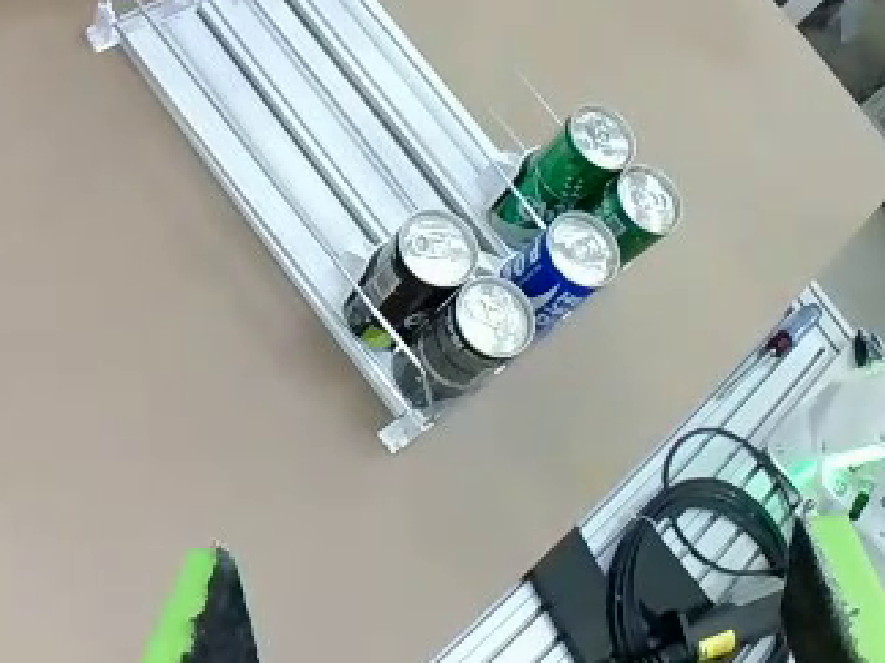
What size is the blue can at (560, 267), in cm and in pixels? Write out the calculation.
Real size ≈ 6.4 cm
Edges: (528, 293), (607, 230)
Apparent size = √((607 - 528)² + (293 - 230)²) = 101 px
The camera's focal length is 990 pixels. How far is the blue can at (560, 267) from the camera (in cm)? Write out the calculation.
Distance = focal length · real size / apparent size = 990 · 6.4 / 101 = 62.7 cm
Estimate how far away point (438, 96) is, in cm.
79.1
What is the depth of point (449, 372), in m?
0.608
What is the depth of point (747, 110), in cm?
95.6
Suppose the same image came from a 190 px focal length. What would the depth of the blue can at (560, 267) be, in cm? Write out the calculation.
Distance = focal length · real size / apparent size = 190 · 6.4 / 101 = 12.0 cm
